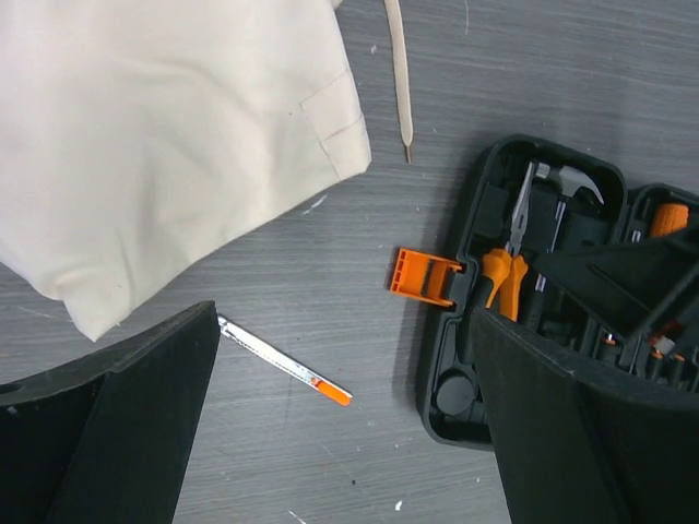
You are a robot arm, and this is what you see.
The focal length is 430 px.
The beige cloth bag near (x=166, y=124) would fall on which page of a book spread, left or right, if the image is printed as-is?

left

From the viewpoint of someone looking out from the camera, is the beige cloth bag near (x=166, y=124) on their right or left?

left

